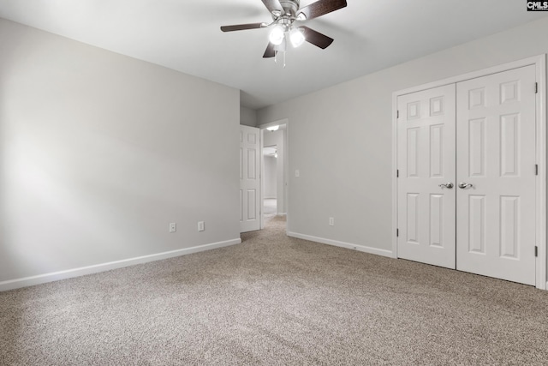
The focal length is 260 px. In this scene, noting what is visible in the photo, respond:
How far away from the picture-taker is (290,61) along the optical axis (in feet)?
10.4

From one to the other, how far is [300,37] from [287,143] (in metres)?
2.69

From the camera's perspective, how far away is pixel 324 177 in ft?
13.8

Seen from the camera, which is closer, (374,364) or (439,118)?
(374,364)

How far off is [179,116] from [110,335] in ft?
8.78

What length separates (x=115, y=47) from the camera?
287 cm

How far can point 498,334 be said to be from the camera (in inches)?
64.7

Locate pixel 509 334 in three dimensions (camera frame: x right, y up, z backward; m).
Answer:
(1.51, -0.97, -1.64)

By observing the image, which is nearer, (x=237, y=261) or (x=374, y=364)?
(x=374, y=364)

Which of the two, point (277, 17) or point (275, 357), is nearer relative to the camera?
point (275, 357)

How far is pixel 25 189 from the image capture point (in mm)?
2445

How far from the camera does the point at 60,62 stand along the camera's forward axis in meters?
2.63

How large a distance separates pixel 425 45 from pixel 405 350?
2955 mm

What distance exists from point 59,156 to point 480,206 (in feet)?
14.5

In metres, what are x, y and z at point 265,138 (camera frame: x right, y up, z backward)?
(-0.28, 1.37, -7.88)

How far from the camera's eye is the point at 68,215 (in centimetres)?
266

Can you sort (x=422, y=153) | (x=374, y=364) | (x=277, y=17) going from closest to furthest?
1. (x=374, y=364)
2. (x=277, y=17)
3. (x=422, y=153)

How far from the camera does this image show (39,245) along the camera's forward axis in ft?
8.27

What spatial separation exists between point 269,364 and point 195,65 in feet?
10.9

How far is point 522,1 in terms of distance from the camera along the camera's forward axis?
2.13 metres

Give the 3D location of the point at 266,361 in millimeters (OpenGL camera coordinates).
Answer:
(-40, -975, -1401)

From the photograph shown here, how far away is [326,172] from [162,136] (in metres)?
2.49

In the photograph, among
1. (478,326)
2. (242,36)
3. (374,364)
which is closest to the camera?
(374,364)
